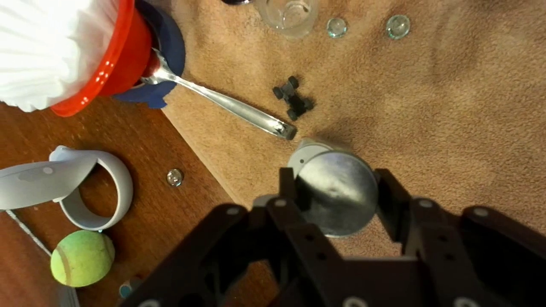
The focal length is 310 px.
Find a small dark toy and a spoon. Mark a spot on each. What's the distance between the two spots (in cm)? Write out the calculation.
Small dark toy: at (300, 105), depth ≈ 31.6 cm
Spoon: at (271, 125), depth ≈ 32.5 cm
Difference across the image ≈ 3.5 cm
Depth difference = 32.5 - 31.6 = 0.9 cm
Straight-line distance = √(difference across the image² + depth difference²) = √(3.5² + 0.9²) = 3.6 cm
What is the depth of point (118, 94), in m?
0.35
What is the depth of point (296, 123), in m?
0.33
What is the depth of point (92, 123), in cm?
39.2
